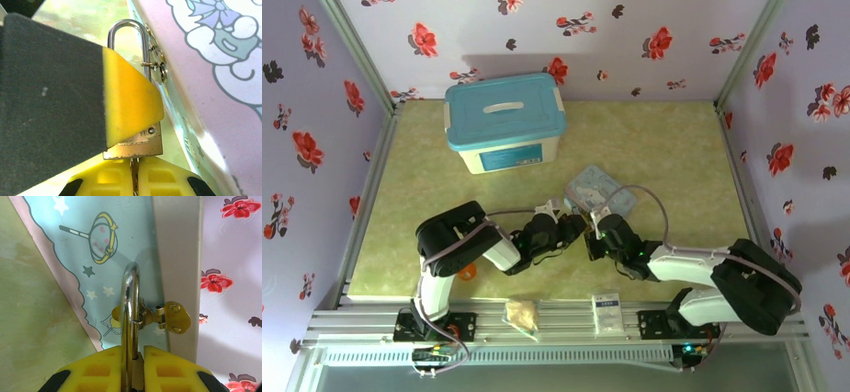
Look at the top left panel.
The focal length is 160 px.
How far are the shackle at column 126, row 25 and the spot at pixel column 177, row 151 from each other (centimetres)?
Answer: approx. 9.2 centimetres
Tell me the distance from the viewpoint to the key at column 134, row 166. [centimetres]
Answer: approx. 7.5 centimetres
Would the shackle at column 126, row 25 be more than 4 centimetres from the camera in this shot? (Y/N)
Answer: Y
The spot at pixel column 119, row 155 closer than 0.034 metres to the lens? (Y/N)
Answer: N
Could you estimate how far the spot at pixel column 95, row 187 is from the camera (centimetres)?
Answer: approx. 5.9 centimetres
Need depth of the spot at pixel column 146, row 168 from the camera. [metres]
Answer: approx. 0.072 metres
